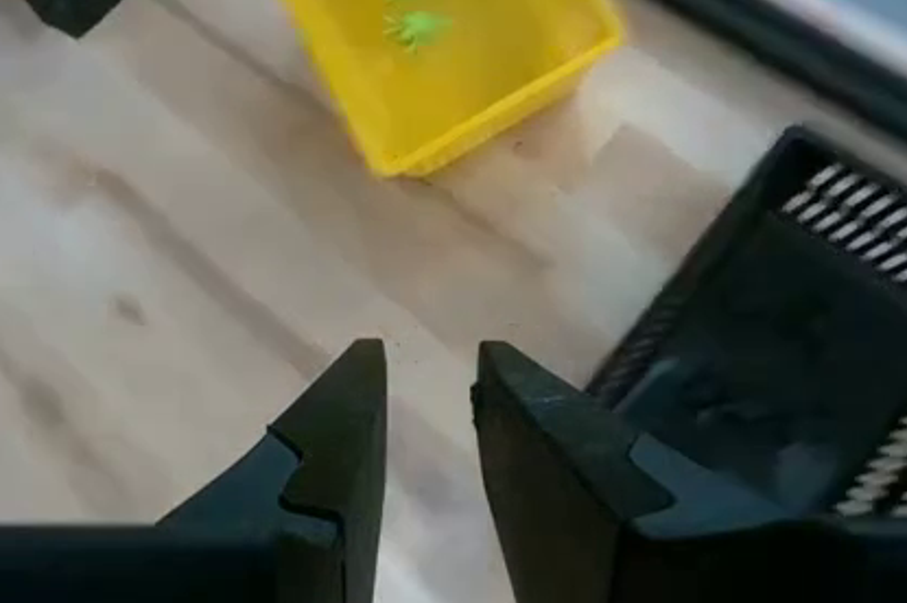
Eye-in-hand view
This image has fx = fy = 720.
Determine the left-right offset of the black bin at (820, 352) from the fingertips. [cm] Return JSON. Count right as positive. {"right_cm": 16.7}
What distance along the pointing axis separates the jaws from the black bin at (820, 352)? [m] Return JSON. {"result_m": 0.158}
